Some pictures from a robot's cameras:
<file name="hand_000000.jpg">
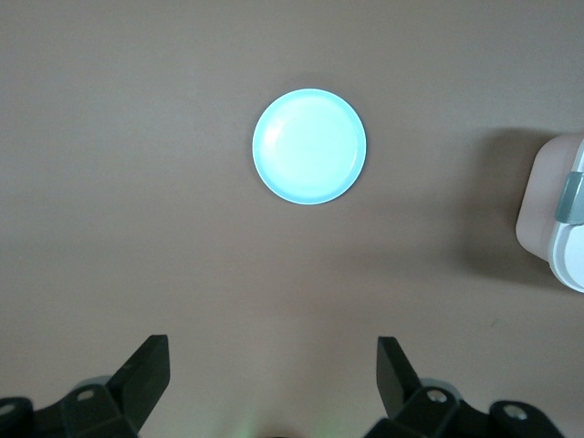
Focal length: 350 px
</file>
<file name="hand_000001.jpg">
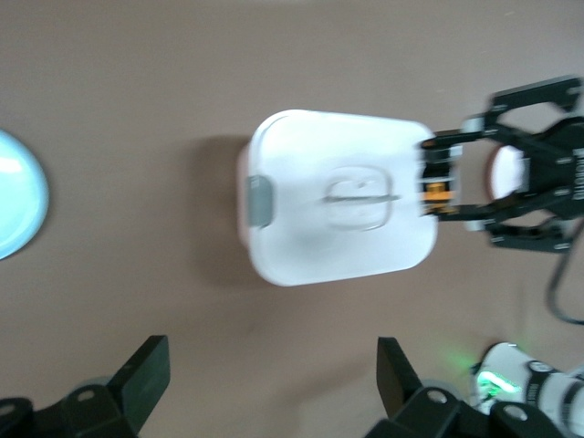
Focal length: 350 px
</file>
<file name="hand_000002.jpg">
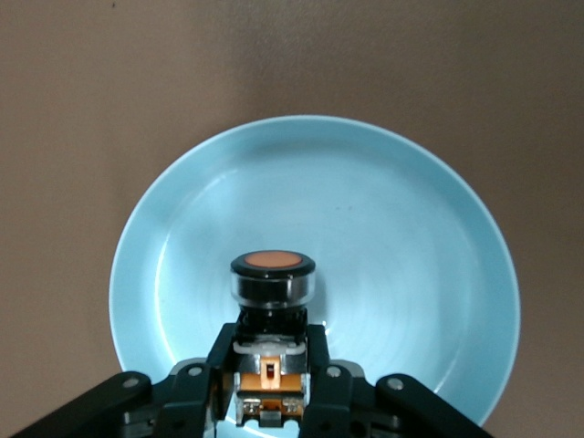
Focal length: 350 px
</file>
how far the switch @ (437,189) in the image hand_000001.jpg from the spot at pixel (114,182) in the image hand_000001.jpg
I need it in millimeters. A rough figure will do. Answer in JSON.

{"value_mm": 440}

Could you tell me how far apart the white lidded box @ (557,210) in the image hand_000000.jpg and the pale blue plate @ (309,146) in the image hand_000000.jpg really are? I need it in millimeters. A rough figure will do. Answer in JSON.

{"value_mm": 358}

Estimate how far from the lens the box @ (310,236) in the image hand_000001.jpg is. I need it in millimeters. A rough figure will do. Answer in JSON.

{"value_mm": 493}

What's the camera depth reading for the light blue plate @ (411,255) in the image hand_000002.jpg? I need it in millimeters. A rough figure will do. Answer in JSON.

{"value_mm": 163}

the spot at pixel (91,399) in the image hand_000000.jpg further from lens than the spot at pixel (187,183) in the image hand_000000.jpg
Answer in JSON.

{"value": false}

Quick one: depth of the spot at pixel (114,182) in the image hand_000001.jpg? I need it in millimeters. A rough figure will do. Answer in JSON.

{"value_mm": 516}

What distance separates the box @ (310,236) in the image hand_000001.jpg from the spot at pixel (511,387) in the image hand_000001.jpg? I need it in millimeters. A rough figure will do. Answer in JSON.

{"value_mm": 726}

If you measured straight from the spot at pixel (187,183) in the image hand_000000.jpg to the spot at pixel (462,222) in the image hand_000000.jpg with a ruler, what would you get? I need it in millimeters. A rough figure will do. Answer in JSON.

{"value_mm": 478}

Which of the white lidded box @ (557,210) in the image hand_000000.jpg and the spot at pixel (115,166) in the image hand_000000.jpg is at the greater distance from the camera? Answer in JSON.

{"value": "spot at pixel (115,166) in the image hand_000000.jpg"}

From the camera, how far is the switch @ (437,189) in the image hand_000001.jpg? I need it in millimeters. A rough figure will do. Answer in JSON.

{"value_mm": 327}

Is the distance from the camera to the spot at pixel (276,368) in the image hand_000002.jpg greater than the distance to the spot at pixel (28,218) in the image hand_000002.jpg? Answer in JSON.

{"value": false}

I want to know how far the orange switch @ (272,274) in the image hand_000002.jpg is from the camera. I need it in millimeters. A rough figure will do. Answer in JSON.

{"value_mm": 137}

